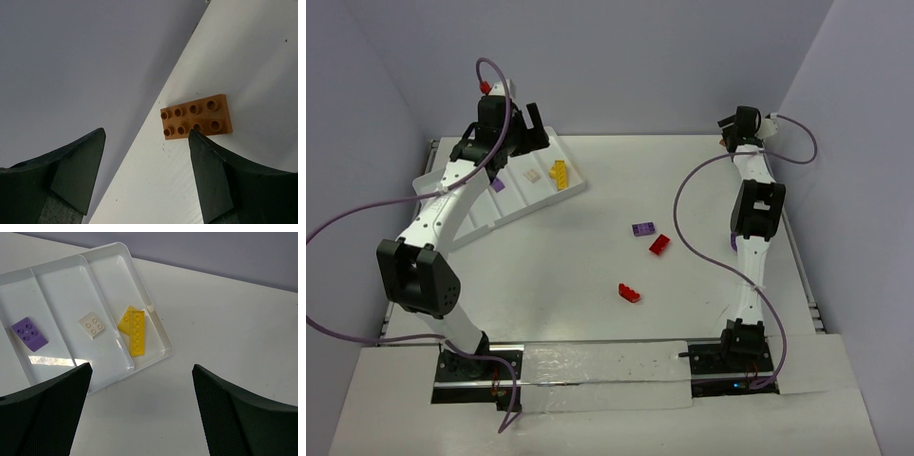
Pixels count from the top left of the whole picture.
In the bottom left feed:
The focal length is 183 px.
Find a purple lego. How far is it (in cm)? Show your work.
Pixel: (29, 334)
Opposite edges: (19, 322), (40, 348)
Span in pixels = √((40 - 19)² + (348 - 322)²) = 33 px
Actual span ≈ 6.1 cm
Distance = focal length × actual span / span in pixels = 183 × 6.1 / 33 = 33.8 cm
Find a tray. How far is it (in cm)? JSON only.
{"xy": [154, 318], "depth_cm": 41.7}
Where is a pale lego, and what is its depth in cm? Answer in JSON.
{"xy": [91, 325], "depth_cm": 36.9}
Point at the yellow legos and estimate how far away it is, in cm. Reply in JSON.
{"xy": [134, 330], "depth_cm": 38.6}
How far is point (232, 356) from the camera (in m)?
0.480
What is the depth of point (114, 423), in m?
0.376
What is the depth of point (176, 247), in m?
0.404
